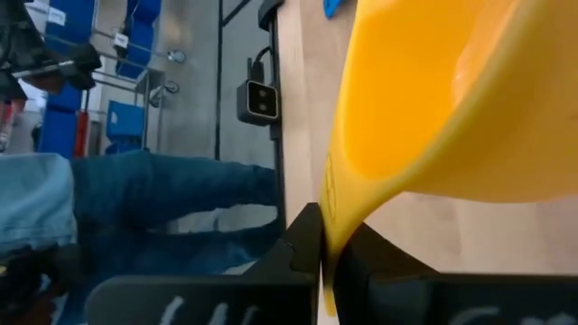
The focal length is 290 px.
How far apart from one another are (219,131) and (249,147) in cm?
45.4

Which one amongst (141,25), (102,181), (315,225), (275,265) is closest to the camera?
(275,265)

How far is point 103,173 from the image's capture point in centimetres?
64.7

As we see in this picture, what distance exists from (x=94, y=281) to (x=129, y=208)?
0.162m

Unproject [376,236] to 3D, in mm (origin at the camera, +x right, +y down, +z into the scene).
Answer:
(22, 19, 76)

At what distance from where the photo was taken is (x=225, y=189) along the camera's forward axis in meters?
0.831

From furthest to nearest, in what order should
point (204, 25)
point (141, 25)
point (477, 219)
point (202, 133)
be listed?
1. point (141, 25)
2. point (204, 25)
3. point (202, 133)
4. point (477, 219)

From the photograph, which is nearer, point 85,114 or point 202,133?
point 202,133

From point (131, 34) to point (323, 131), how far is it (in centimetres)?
311.6

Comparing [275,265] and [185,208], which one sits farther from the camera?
[185,208]

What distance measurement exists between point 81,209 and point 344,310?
2.280ft

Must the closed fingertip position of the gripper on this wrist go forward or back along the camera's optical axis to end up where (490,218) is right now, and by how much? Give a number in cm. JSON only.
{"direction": "forward", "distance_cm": 8.5}

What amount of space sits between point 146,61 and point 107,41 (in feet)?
1.184

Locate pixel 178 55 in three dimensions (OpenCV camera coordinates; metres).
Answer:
(-1.127, -1.101, 2.948)

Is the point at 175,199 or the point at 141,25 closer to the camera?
the point at 175,199

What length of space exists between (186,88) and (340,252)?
2.971 m

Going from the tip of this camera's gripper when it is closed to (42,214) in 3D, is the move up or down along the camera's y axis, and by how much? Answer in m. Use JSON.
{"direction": "down", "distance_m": 0.074}

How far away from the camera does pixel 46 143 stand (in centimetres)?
234.0

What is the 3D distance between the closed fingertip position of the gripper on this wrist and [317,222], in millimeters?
23

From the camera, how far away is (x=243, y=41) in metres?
2.060

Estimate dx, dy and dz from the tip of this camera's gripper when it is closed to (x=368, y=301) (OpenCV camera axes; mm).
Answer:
(5, 9, -50)

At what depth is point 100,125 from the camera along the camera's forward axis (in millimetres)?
2846

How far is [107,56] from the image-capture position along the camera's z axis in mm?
2695

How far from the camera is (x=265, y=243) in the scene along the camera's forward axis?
92.0 centimetres

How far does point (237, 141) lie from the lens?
1.974 metres

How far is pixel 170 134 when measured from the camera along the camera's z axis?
2.959 m

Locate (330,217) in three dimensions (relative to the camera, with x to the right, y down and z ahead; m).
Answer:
(0.012, 0.015, 0.085)
